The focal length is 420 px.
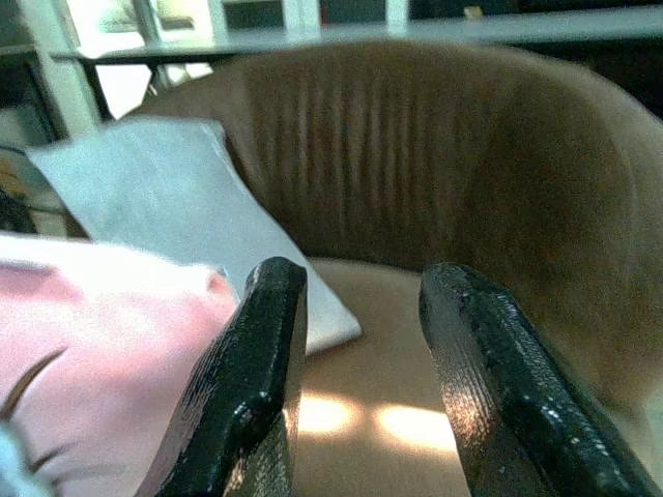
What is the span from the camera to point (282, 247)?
1.742 feet

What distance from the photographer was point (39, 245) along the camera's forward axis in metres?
0.19

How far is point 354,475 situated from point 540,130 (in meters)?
0.47

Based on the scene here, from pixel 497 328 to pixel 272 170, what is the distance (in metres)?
0.71

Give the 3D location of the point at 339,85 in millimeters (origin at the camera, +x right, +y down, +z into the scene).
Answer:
(16, -275, 723)

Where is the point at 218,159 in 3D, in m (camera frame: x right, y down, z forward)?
(-0.161, -0.122, 0.603)

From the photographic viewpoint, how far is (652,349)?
0.42 m

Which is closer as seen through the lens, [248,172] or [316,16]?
[248,172]

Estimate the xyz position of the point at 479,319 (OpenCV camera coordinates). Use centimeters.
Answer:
(2.5, 1.2, 6.9)

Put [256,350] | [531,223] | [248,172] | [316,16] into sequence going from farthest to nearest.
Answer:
[316,16]
[248,172]
[531,223]
[256,350]

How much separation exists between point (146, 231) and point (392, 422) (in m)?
0.35

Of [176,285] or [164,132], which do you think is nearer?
[176,285]

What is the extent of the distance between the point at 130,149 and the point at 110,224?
10.7cm

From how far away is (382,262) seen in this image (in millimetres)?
751

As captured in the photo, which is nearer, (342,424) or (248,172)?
(342,424)

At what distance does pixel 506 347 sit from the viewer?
0.209 ft

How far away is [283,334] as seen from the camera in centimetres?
6.7

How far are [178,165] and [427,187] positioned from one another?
1.223ft

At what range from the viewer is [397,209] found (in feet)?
2.29

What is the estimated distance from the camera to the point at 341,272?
29.01 inches

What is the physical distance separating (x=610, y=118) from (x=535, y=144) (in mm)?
84

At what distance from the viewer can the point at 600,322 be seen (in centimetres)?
44.1

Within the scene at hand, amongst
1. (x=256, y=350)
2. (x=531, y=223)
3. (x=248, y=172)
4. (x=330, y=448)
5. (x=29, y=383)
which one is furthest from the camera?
(x=248, y=172)
